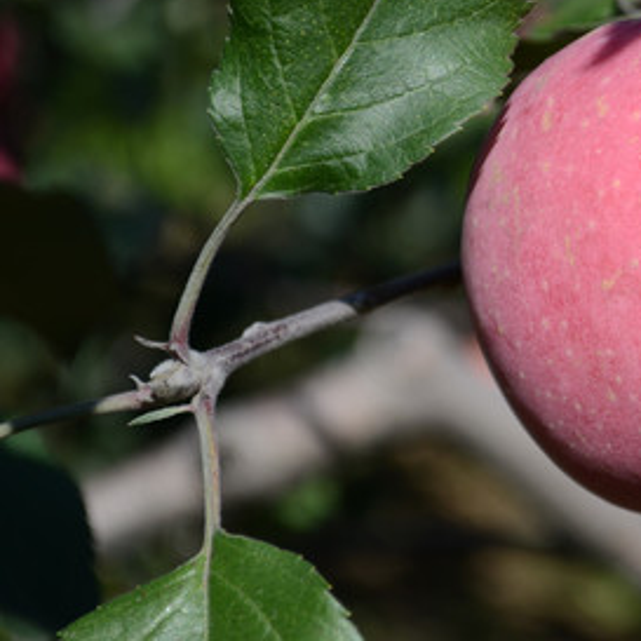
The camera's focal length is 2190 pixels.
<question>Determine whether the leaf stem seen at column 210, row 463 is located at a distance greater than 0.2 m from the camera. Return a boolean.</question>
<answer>True</answer>
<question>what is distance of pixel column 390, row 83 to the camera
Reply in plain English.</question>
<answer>Around 0.287 m.</answer>
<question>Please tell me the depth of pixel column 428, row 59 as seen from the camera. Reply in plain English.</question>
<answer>The camera is 0.286 m from pixel column 428, row 59.</answer>
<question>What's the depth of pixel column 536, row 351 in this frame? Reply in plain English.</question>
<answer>The depth is 0.286 m.</answer>
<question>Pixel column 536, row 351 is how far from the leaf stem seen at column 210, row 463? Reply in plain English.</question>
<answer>It comes to 0.044 m.</answer>
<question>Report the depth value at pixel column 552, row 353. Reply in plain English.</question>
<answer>Approximately 0.284 m.</answer>
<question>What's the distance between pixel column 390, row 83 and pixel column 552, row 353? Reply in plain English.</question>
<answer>My estimate is 0.041 m.</answer>
